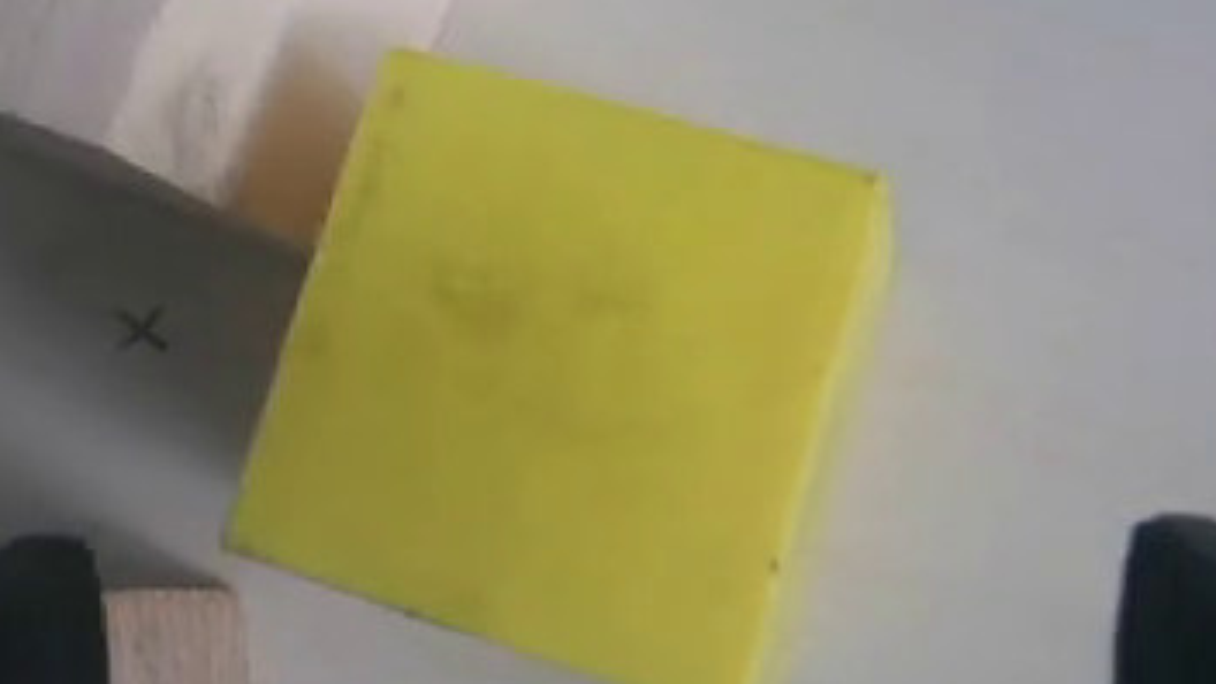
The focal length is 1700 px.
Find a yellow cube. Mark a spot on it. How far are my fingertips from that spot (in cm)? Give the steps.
Where the fingertips would meet: at (613, 658), depth ≈ 12.0 cm
Yellow cube: at (578, 329), depth ≈ 18.2 cm
Forward = object depth - fingertip depth = 18.2 - 12.0 = 6.2 cm
Right of the fingertips ≈ -0.3 cm
Down from the fingertips ≈ -1.8 cm
Total distance = sqrt(forward^2 + right^2 + down^2) = sqrt(6.2^2 + (-0.3)^2 + (-1.8)^2) = 6.5 cm
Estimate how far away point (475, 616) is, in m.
0.178
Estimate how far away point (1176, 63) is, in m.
0.234
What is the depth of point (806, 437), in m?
0.176
